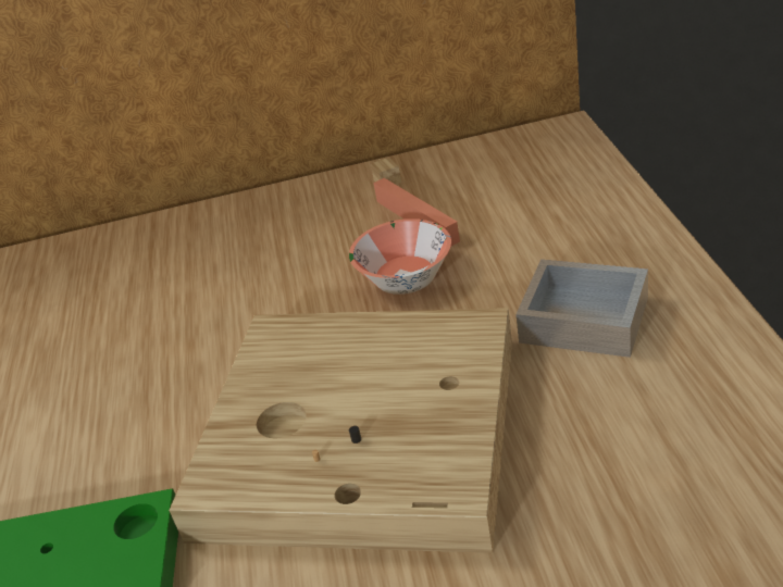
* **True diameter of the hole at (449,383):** 14 millimetres
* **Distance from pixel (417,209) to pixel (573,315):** 223 millimetres
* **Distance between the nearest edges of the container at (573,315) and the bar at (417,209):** 106 millimetres
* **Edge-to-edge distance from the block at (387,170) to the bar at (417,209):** 17 millimetres
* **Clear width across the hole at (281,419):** 35 millimetres
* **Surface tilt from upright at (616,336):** 0 degrees
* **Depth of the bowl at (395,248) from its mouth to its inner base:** 27 millimetres
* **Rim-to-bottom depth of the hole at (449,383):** 6 millimetres
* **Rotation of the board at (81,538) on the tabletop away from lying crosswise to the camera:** 6 degrees
